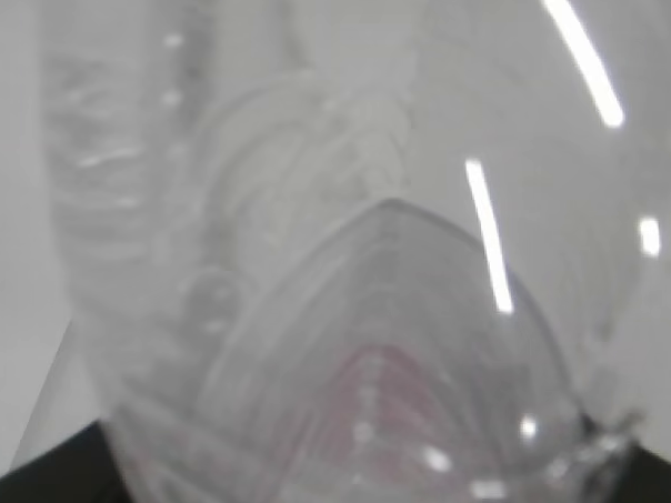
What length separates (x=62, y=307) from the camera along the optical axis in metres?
0.39

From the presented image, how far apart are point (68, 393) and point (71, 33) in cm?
26.5

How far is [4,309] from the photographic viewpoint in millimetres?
395

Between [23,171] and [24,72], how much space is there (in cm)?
7.6

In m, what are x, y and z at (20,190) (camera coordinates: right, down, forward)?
(-0.249, -0.049, 0.437)

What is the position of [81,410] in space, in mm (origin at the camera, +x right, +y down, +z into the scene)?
(-165, 103, 363)

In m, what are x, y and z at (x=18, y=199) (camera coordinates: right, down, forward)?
(-0.250, -0.041, 0.436)

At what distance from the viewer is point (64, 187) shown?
40.9cm

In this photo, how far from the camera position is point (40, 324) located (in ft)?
1.27

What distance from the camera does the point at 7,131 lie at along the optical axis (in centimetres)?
41.6

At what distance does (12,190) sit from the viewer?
0.43m

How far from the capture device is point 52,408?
36.7cm

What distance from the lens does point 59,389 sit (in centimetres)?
37.0

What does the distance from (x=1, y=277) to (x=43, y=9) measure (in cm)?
20.3

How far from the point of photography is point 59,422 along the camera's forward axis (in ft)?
1.19
